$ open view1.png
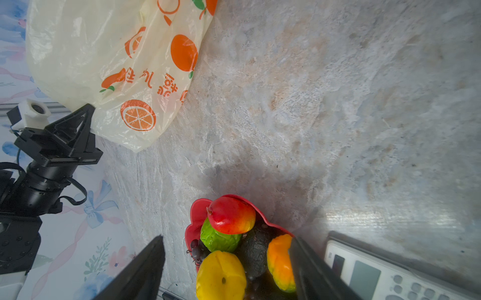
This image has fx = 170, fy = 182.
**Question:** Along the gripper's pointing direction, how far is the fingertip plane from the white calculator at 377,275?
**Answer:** 1.9in

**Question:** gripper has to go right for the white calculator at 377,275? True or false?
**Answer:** true

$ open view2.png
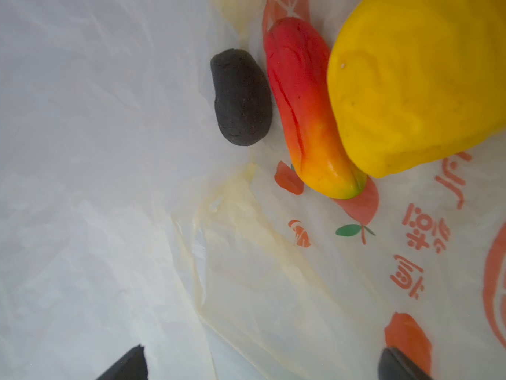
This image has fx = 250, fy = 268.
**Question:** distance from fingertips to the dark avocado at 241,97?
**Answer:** 8.0in

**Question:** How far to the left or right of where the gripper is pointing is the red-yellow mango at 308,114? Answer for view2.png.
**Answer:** 1.3in right

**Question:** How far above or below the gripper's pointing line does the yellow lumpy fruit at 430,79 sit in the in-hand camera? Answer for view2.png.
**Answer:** 3.5in up

